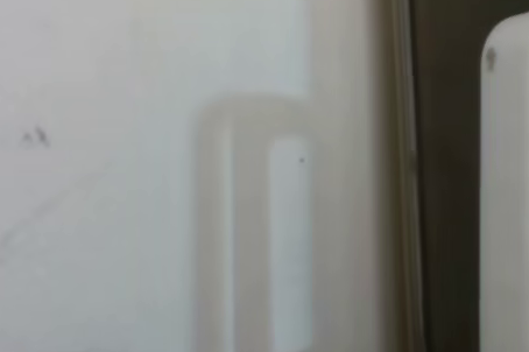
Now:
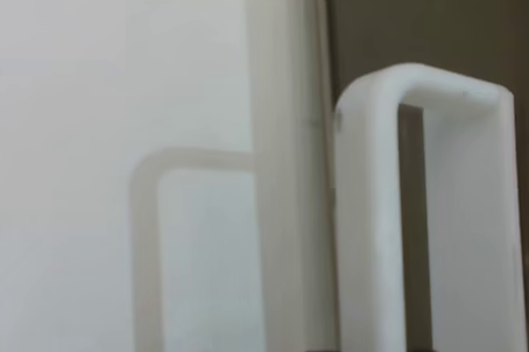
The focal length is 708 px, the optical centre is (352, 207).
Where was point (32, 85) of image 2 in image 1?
out of view
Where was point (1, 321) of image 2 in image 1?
out of view
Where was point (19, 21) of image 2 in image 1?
out of view
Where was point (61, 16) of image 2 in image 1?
out of view
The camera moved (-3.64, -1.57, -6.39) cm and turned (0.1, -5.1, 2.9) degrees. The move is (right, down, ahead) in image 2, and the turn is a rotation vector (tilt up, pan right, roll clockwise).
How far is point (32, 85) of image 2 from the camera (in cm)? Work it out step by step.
Same point in image 1: out of view, so can't triangulate
Depth by eye ~ 15.4 cm
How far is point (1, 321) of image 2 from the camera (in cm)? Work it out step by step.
Same point in image 1: out of view, so can't triangulate
Depth by eye ~ 14.6 cm
